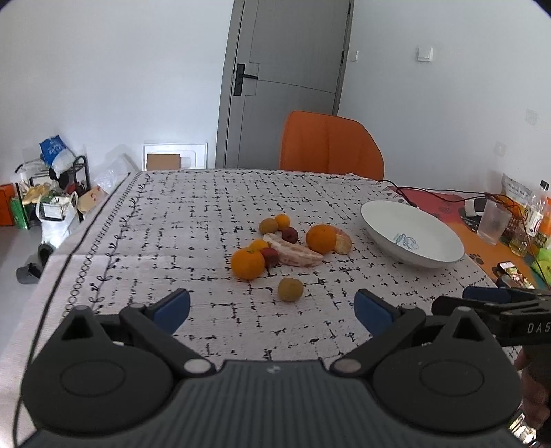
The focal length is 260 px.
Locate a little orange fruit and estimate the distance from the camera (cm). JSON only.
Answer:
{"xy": [281, 221], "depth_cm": 39.0}

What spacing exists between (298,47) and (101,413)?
6.498 feet

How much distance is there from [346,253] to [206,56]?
165.4 centimetres

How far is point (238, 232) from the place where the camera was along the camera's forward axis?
14.71 inches

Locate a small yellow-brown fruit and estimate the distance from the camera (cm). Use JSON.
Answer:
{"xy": [290, 288], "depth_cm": 26.7}

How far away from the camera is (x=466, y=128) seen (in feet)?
2.586

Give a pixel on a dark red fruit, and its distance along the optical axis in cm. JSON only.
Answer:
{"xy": [270, 257], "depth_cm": 31.1}

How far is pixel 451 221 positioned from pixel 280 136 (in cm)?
146.2

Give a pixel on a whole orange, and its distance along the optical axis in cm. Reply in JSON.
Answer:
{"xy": [247, 264], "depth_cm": 28.2}

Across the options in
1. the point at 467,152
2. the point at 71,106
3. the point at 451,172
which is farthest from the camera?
the point at 71,106

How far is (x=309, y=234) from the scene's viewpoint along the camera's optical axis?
35.6 centimetres

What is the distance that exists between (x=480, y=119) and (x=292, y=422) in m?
1.169

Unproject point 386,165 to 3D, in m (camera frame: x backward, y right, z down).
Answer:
(-1.348, 0.649, -0.375)

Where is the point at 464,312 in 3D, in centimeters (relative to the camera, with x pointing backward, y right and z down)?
(-7.4, 7.3, 3.1)

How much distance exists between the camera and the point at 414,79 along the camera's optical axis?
3.340ft

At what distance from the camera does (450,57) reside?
0.757 metres

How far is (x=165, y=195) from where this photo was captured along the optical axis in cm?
45.8

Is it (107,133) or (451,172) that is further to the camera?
(107,133)

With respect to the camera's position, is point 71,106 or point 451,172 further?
point 71,106

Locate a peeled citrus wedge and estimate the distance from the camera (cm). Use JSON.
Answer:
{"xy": [296, 255], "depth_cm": 32.1}

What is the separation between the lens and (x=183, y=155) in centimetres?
167.0

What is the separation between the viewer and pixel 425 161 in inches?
41.68

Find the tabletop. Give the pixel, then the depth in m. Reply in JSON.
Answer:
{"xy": [165, 241], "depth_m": 0.326}
